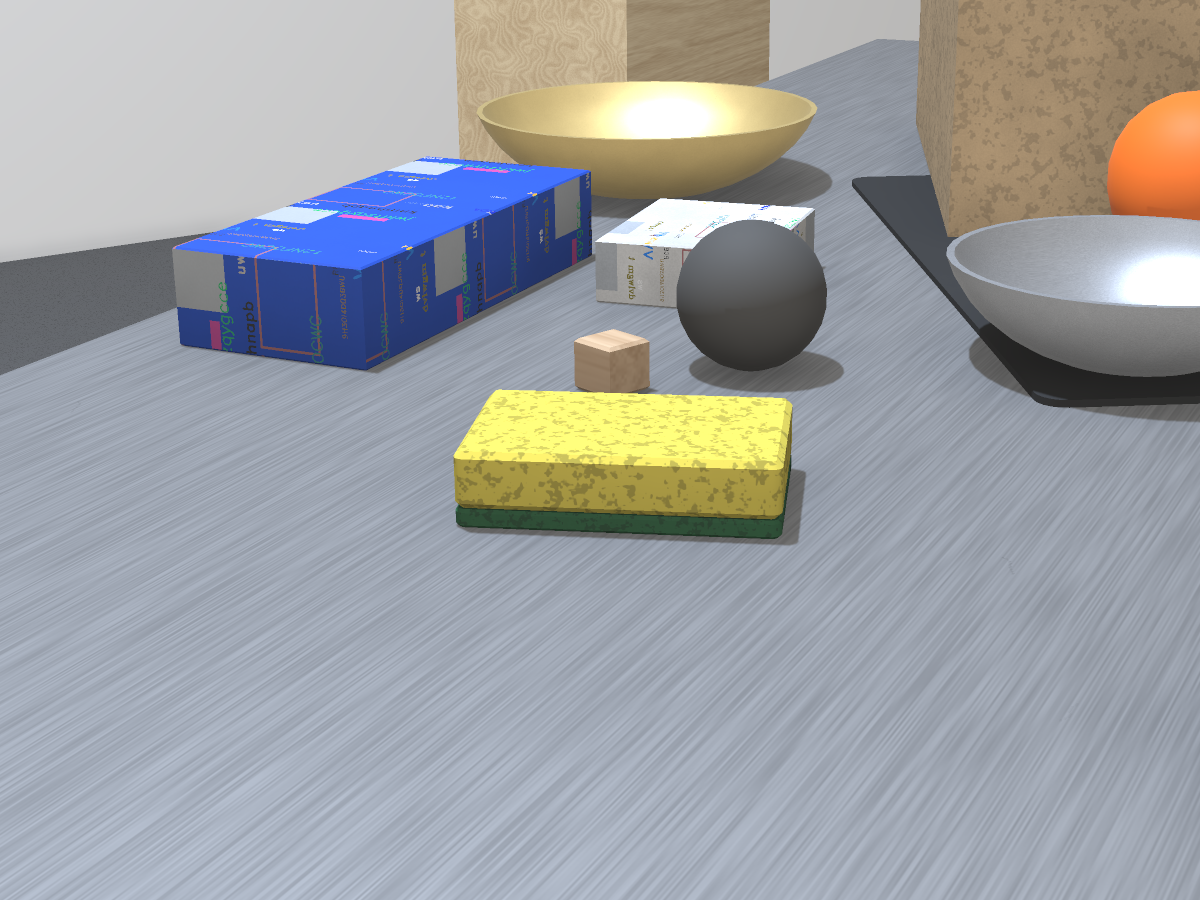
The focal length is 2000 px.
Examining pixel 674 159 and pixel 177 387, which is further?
pixel 674 159

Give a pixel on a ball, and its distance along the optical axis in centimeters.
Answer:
[751,295], 72.4 centimeters

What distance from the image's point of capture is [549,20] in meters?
2.475

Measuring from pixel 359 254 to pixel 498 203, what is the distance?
101 millimetres

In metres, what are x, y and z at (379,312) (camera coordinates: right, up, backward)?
(-0.085, 0.053, -0.766)

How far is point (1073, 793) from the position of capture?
17.78 inches

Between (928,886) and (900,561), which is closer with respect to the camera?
(928,886)

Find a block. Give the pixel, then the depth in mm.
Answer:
(612, 362), 722 mm

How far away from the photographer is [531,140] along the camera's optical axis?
3.313 ft

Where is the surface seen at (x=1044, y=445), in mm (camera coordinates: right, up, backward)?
(150, 2, -674)

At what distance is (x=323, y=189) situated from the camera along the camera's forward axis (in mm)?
4372

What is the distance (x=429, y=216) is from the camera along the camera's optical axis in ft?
2.725

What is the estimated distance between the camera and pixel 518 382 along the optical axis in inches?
29.45

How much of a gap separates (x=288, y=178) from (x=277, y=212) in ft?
11.658

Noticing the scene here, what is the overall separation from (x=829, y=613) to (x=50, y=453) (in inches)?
11.28

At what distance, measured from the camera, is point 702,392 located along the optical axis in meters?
0.734

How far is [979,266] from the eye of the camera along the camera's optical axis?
0.788m

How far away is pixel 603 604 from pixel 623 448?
0.215 ft

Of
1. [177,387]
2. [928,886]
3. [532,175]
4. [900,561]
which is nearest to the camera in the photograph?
[928,886]
